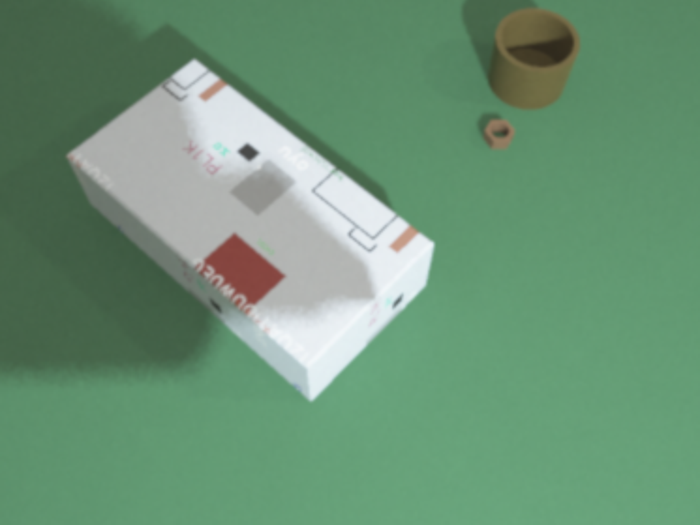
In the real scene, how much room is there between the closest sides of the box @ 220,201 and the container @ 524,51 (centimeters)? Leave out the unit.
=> 8.0
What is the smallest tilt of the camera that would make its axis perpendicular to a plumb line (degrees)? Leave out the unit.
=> 61
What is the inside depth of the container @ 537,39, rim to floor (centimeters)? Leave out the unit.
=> 1.8
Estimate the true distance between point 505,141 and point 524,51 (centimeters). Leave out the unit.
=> 4.6
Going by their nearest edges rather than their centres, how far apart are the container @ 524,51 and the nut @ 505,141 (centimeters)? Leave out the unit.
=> 1.1
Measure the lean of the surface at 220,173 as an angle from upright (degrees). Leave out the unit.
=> 90
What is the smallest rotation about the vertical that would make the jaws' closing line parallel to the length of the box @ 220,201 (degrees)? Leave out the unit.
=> 44
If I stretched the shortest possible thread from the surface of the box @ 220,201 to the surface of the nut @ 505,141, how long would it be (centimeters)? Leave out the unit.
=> 6.0
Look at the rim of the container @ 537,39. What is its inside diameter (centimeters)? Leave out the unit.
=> 2.6
